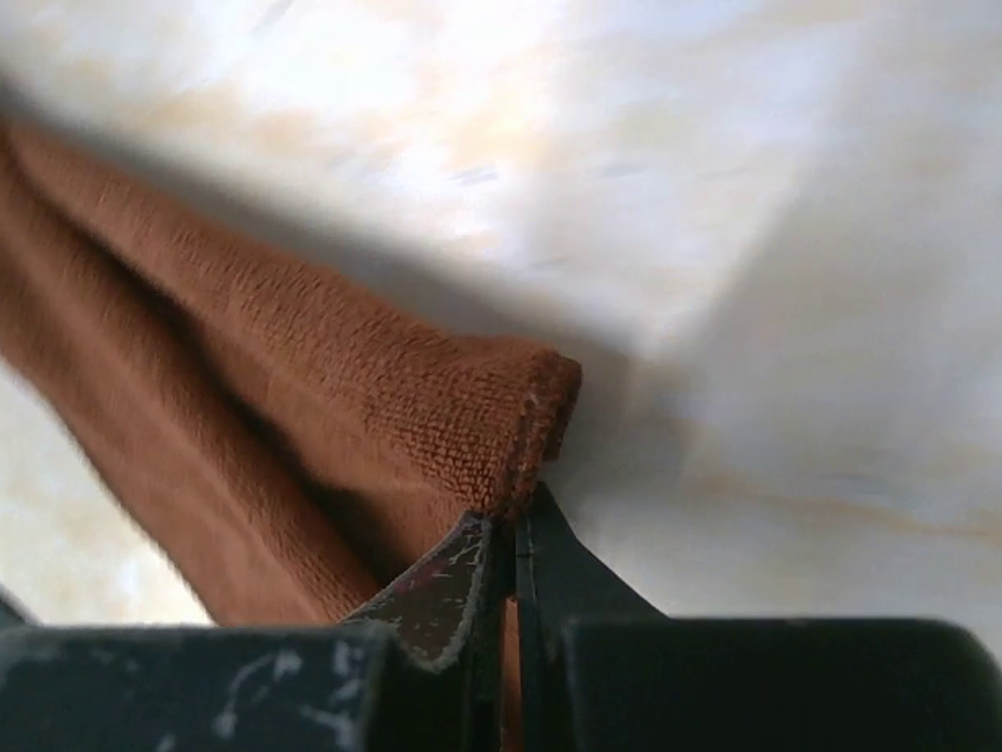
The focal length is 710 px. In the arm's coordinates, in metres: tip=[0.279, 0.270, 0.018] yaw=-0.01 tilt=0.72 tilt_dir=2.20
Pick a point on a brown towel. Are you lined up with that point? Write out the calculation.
Brown towel: pixel (299, 428)
Going straight down, the gripper lands at: (527, 486)
Error right in the image ≈ -0.060 m
Error up in the image ≈ 0.004 m
Image right, in the arm's axes = (cos(yaw), sin(yaw)) = (cos(-0.01), sin(-0.01)) = (1.000, -0.010)
Image up, in the arm's axes = (-sin(yaw), cos(yaw)) = (0.010, 1.000)
Move = error right × image right + error up × image up = -0.060 × (1.000, -0.010) + 0.004 × (0.010, 1.000) = (-0.060, 0.005) m
New position = tip + move = (0.279, 0.270) + (-0.060, 0.005) = (0.219, 0.275) m
Length of the move = √((-0.060)² + 0.005²) = 0.060 m
Lined up (within 0.02 m)? 0.060 ≥ 0.02, so no
